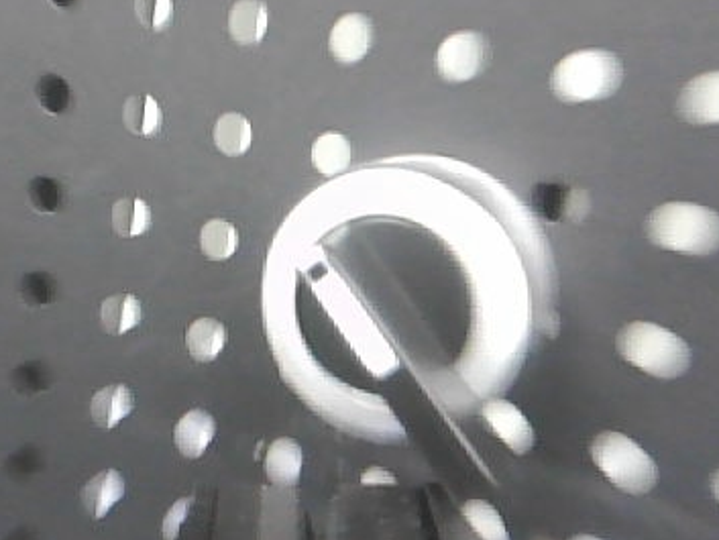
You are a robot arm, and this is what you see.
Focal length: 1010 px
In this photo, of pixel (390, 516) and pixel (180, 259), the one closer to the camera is pixel (390, 516).
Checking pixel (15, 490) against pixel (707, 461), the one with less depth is pixel (707, 461).
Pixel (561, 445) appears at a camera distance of 6.0 inches.
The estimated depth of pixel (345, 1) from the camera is 5.6 inches.
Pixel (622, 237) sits 5.6 inches from the camera.
